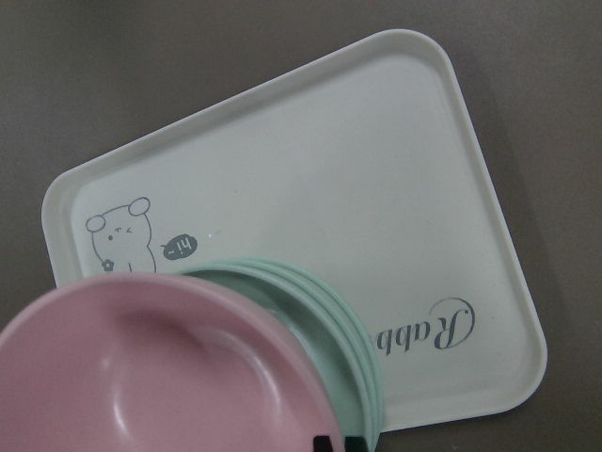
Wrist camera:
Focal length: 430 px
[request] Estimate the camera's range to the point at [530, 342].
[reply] about 23.4 cm
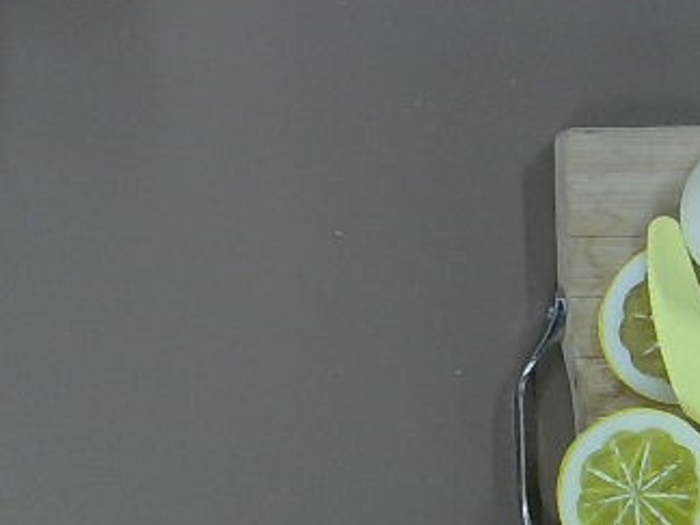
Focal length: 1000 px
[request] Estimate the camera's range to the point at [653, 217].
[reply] about 37.3 cm
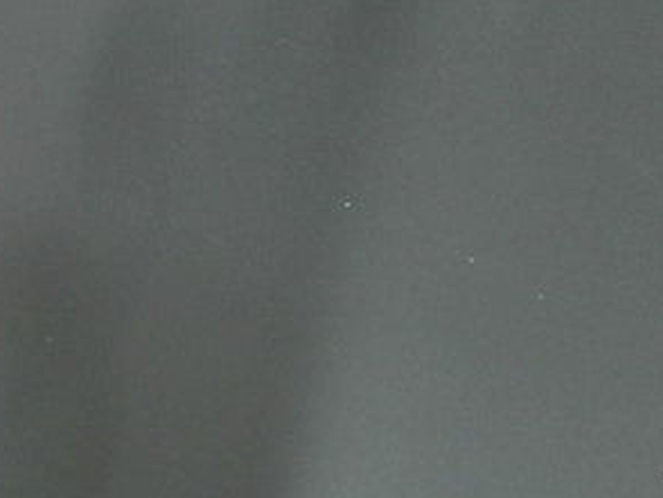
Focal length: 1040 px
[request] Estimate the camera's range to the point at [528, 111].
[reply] about 31.4 cm
